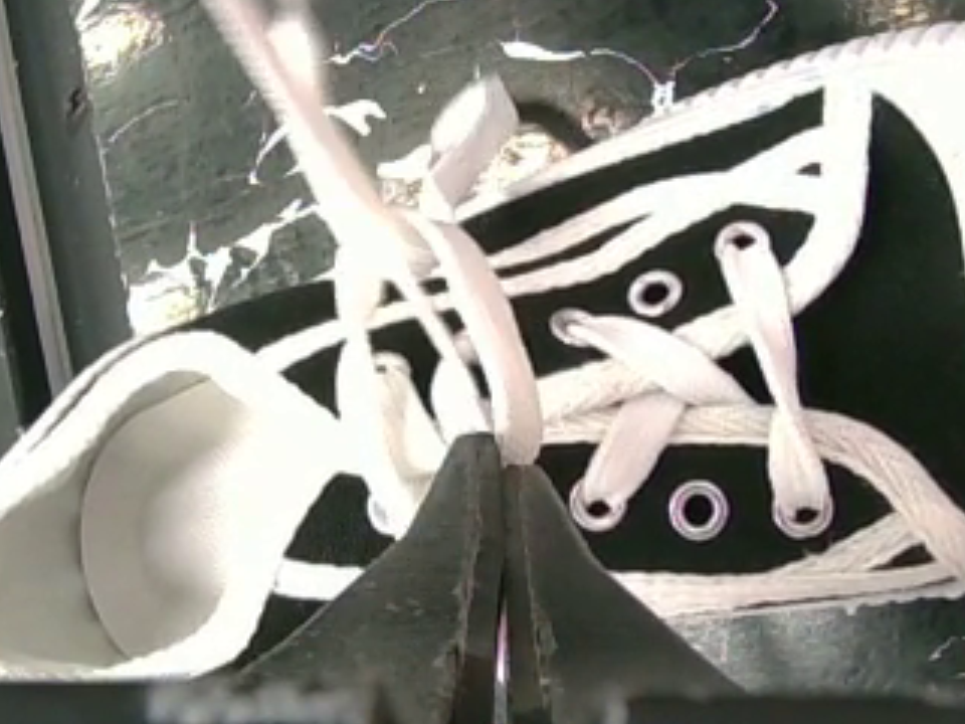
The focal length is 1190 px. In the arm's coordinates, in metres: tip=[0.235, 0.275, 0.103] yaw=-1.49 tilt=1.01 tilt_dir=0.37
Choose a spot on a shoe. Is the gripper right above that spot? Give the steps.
Shoe: at (942, 309)
Spot straight below the gripper: (501, 489)
Error right in the picture ~ 0.049 m
Error up in the picture ~ 0.025 m
Picture right, in the arm's axes = (cos(yaw), sin(yaw)) = (cos(-1.49), sin(-1.49)) = (0.081, -0.997)
Picture up, in the arm's axes = (-sin(yaw), cos(yaw)) = (0.997, 0.081)
Move = error right * picture right + error up * picture up = 0.049 * (0.081, -0.997) + 0.025 * (0.997, 0.081) = (0.029, -0.047) m
Goal = tip + move = (0.235, 0.275) + (0.029, -0.047) = (0.264, 0.228) m
Distance to move = sqrt(0.029**2 + (-0.047)**2) = 0.055 m
Lined up (within 0.02 m)? 0.055 >= 0.02, so no
